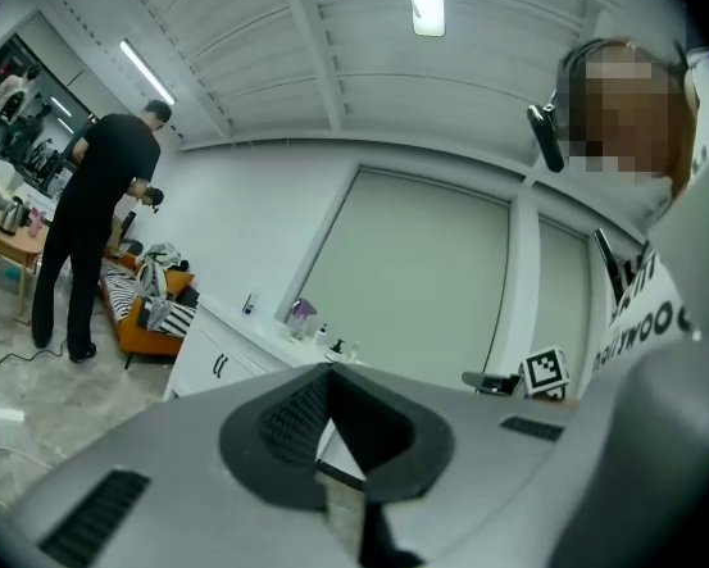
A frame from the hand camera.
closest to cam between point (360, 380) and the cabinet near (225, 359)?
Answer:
Point (360, 380) sits closer.
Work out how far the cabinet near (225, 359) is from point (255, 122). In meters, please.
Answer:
My estimate is 2.97 meters.
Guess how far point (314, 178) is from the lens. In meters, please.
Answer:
About 1.75 meters from the camera.
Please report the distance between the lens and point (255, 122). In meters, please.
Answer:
Looks like 1.96 meters.
